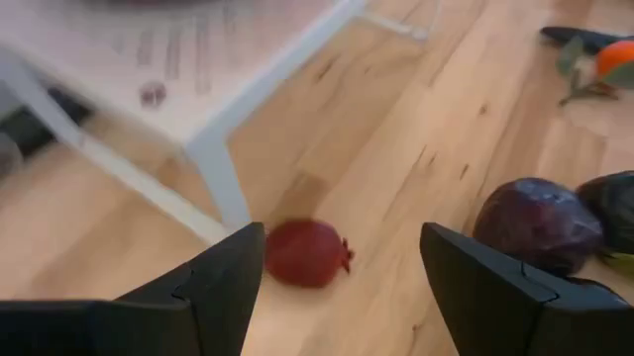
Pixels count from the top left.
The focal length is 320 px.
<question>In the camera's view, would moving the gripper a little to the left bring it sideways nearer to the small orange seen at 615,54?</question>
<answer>No.</answer>
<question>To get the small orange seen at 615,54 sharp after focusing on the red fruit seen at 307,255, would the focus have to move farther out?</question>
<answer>Yes.</answer>
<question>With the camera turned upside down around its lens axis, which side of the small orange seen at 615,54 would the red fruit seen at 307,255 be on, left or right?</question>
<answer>Right.</answer>
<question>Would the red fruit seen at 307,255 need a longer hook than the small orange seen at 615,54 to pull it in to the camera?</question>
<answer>No.</answer>
